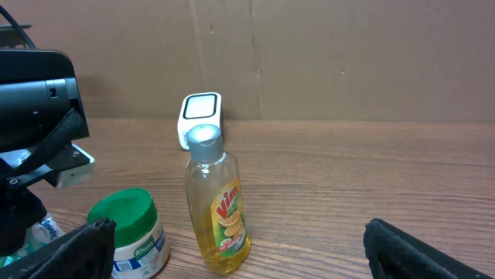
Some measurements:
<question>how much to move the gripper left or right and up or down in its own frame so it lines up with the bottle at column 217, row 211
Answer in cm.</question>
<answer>The gripper should go 2.6 cm left and 8.7 cm down.</answer>
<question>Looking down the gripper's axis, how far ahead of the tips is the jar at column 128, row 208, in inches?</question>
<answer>5.1 in ahead.</answer>
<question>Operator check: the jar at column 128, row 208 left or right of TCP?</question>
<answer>It's left for the jar at column 128, row 208.</answer>
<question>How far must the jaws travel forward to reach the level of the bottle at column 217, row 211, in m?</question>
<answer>Something like 0.111 m.</answer>
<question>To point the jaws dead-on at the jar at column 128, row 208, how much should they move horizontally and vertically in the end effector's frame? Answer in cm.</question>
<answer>The alignment correction needed for the jar at column 128, row 208 in the gripper's own frame is 12.0 cm left and 9.8 cm down.</answer>
